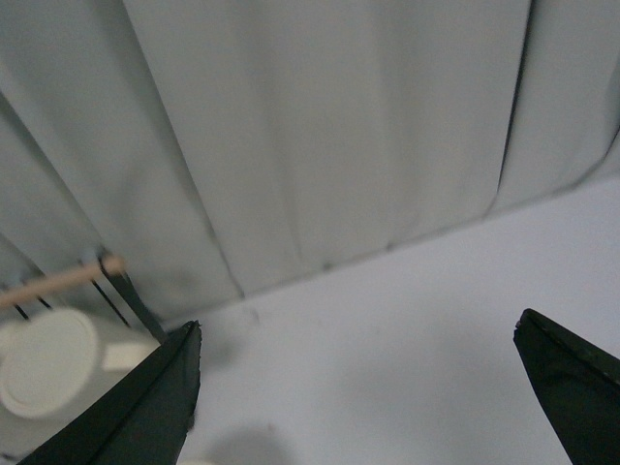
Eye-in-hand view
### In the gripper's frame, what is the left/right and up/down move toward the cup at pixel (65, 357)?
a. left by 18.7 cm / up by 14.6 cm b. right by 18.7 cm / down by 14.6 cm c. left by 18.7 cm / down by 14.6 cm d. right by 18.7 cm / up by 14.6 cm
c

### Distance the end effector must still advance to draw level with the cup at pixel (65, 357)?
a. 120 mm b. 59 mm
a

